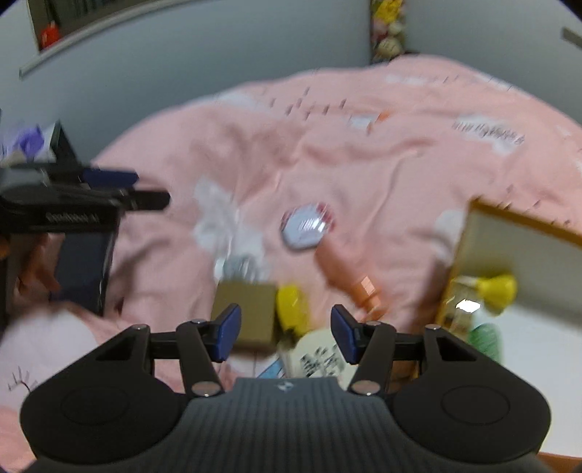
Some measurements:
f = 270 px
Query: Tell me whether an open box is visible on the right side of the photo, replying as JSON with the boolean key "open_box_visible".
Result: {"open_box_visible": true}
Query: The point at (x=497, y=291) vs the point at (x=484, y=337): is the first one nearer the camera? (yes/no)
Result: no
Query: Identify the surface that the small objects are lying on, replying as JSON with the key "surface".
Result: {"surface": "pink patterned fabric"}
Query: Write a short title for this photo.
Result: Gripper above scattered household items
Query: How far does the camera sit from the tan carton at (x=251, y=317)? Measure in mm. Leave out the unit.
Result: 242
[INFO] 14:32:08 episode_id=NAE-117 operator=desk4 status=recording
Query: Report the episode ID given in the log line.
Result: The episode ID is NAE-117.
